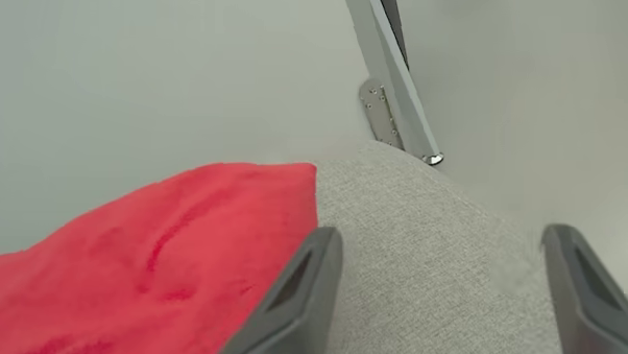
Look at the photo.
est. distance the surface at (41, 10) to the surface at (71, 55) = 2 inches
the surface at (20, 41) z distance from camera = 22 inches
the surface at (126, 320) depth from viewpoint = 8 inches
